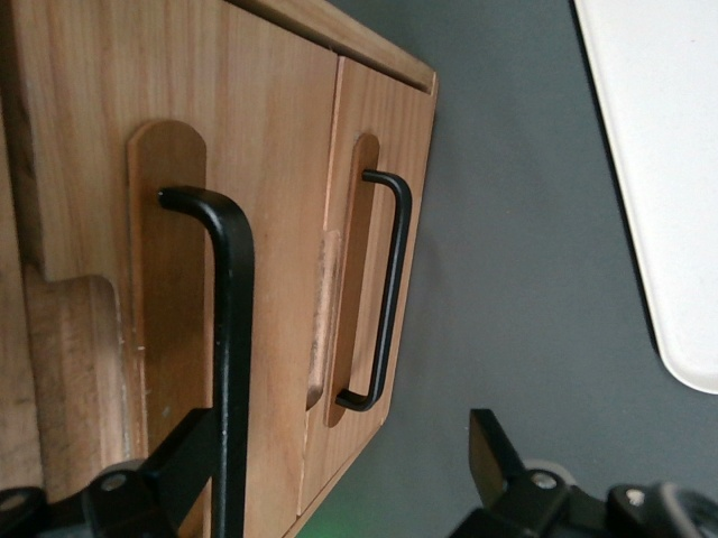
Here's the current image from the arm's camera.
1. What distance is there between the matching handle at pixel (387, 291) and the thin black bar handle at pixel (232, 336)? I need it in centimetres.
About 14.8 cm.
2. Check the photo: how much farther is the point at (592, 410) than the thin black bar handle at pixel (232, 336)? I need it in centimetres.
Roughly 22.5 cm farther from the camera.
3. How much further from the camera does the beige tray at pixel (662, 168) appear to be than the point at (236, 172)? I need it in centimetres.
It's 13.3 cm deeper.
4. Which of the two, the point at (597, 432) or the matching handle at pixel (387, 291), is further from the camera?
Farther: the point at (597, 432)
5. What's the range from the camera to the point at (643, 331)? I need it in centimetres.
Estimated at 33.8 cm.
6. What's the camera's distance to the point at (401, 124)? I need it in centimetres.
The point at (401, 124) sits about 31.0 cm away.
